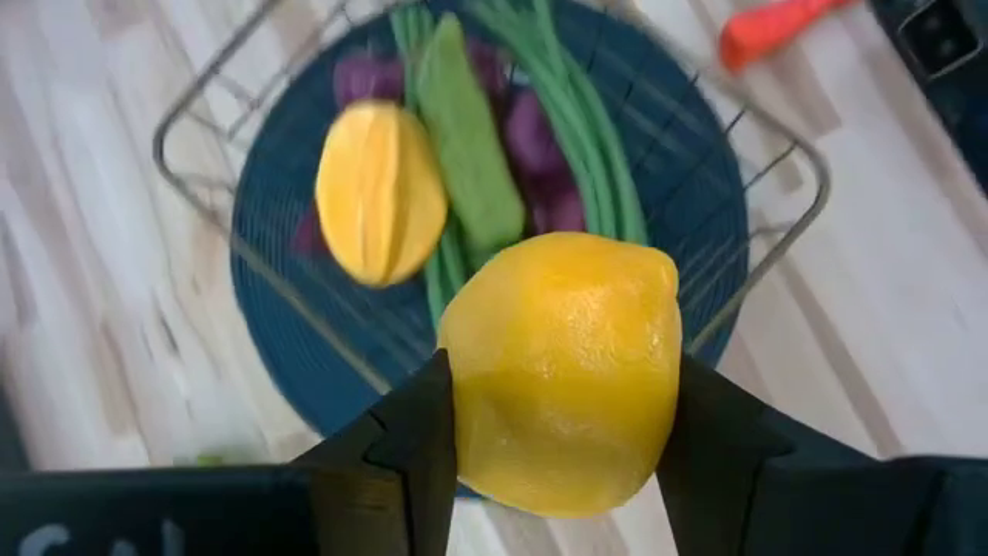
### To stop the yellow toy fruit @ (382, 206) from being pushed sideways into the small yellow fruit @ (561, 329), which side of the yellow toy fruit @ (382, 206) should a stopper go on, right or left, as the camera sees it?
Right

### A hand sweeping in sideways from the right side of the frame would come level with which one first, the yellow toy fruit @ (382, 206) or the small yellow fruit @ (561, 329)?
The small yellow fruit

### With two side-by-side cameras at this spot, which would have the smaller pixel offset between views: the yellow toy fruit @ (382, 206) or the small yellow fruit @ (561, 329)?
The yellow toy fruit

### If the robot must leave behind whichever item appears nearer the top of the photo, which of the small yellow fruit @ (561, 329) or the yellow toy fruit @ (382, 206) does it take?
The small yellow fruit

